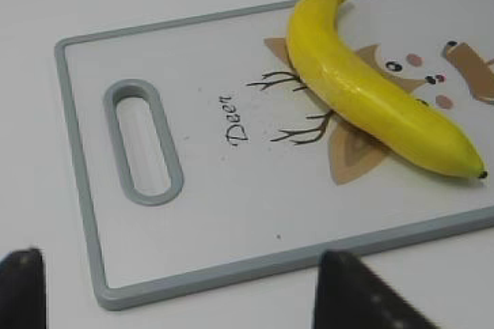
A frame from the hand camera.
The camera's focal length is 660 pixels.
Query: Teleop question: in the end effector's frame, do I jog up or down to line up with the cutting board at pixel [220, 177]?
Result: In the gripper frame, the vertical direction toward the cutting board at pixel [220, 177] is down.
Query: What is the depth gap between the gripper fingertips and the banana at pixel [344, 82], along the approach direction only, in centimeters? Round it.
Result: 32 centimeters or so.
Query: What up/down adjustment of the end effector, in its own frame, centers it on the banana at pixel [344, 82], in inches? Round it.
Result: The gripper's vertical error to the banana at pixel [344, 82], expressed in its own frame, is 2 inches down.
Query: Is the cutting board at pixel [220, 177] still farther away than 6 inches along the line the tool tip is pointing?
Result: yes
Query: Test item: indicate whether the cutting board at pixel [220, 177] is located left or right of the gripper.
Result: Right, as far as I can tell.
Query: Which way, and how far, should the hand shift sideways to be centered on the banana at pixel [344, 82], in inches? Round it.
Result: For the banana at pixel [344, 82]: 4 inches to the right.
